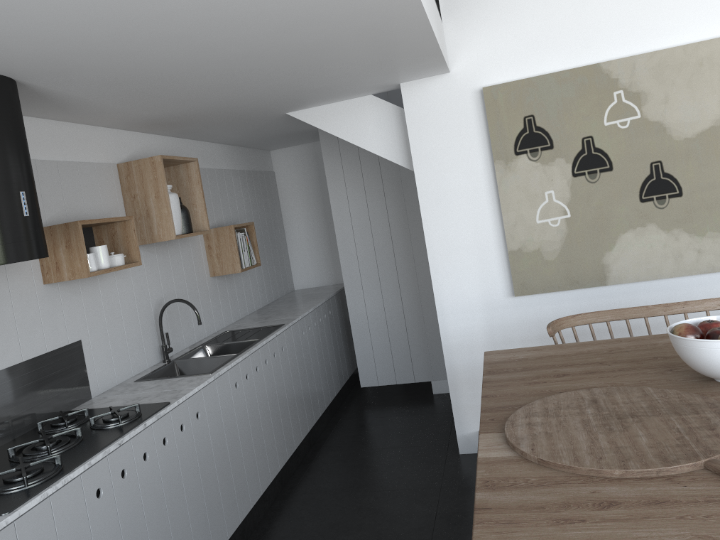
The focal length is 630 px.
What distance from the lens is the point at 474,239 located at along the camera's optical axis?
3769mm

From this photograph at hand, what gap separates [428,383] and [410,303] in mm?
824

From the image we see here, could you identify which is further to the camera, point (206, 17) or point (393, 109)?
point (393, 109)

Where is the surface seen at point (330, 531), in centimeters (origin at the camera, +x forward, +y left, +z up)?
(327, 15, -133)

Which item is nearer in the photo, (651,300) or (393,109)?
(651,300)

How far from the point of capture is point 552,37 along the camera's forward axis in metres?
3.53

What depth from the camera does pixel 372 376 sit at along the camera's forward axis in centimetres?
529

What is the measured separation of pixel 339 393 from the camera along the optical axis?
528 cm

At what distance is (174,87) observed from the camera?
281 cm

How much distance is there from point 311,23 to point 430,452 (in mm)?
2801

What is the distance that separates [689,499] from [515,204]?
2.43 m

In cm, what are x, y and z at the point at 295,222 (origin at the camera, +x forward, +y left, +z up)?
(615, 64, 47)

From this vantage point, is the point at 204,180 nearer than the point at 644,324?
No

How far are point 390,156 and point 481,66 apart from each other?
76cm

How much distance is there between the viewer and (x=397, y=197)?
5039 mm

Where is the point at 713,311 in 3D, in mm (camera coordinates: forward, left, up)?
(3560, -1929, -223)

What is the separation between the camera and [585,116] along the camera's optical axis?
3497mm

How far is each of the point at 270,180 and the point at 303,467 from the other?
2.88 meters

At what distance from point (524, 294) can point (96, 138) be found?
258 centimetres

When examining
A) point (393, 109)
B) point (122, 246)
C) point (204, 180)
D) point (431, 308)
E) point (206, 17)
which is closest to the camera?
point (206, 17)

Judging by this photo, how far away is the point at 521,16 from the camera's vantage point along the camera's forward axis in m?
3.55

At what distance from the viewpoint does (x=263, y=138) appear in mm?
5129

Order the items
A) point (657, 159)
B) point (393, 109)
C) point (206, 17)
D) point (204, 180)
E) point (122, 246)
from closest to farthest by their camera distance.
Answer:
point (206, 17)
point (122, 246)
point (657, 159)
point (393, 109)
point (204, 180)
